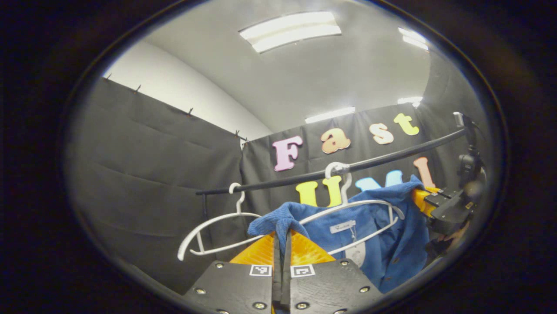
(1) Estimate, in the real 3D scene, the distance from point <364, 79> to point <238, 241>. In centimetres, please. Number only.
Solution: 320.4
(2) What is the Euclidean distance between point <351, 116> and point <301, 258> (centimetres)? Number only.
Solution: 144.0
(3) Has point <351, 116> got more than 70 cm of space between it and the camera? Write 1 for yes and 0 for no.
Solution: 1
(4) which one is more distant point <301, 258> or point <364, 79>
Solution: point <364, 79>
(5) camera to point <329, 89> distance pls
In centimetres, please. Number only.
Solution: 219.7
